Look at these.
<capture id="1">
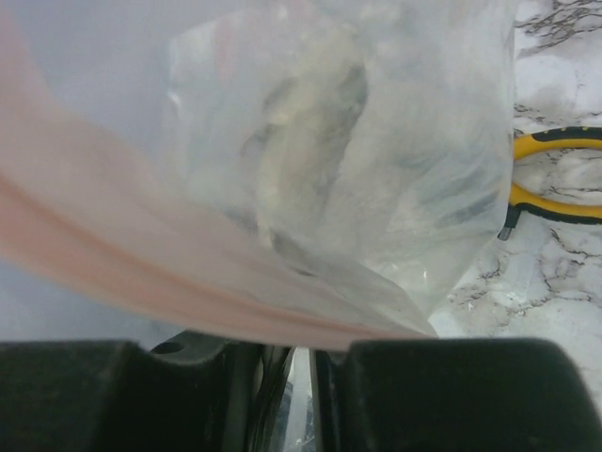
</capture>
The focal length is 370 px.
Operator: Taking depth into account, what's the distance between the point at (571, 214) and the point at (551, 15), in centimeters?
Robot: They're about 12.7 cm apart.
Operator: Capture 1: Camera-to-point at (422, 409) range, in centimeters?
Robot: The camera is 3.0 cm from the point at (422, 409).
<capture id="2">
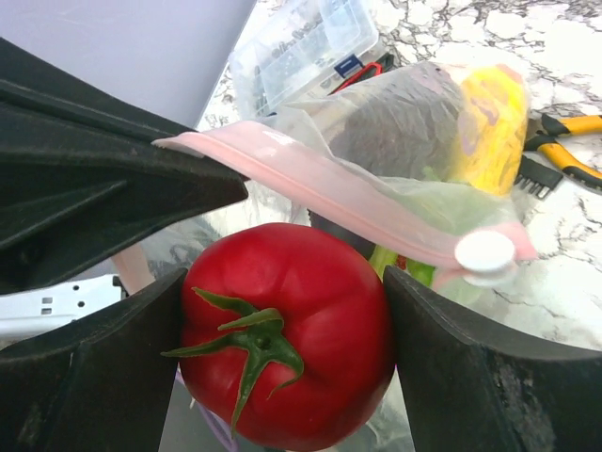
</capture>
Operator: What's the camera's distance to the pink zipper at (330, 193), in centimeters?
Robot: 11.0 cm from the camera.
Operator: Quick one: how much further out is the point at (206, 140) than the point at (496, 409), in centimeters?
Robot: Roughly 4.0 cm.
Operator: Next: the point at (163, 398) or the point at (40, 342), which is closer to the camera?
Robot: The nearer one is the point at (40, 342).
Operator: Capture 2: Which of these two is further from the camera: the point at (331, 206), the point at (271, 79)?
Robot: The point at (271, 79) is more distant.
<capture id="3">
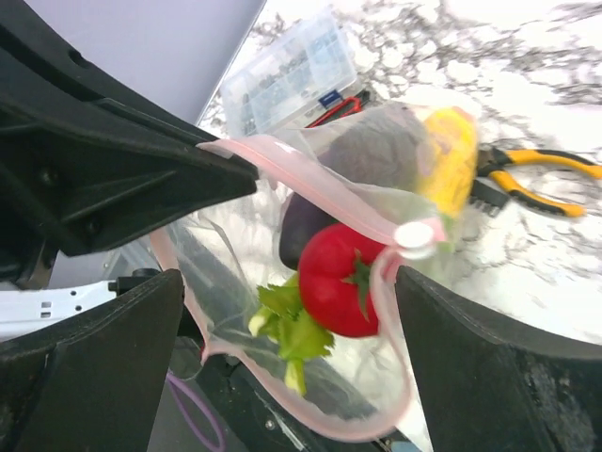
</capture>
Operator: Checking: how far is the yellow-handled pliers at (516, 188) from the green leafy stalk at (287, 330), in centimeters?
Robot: Around 25.9 cm.
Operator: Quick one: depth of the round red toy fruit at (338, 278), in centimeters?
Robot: Somewhere near 23.6 cm.
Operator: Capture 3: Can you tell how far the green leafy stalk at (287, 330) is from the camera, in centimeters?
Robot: Somewhere near 25.3 cm.
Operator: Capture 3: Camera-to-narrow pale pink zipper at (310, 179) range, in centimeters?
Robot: It's roughly 16.0 cm from the lens.
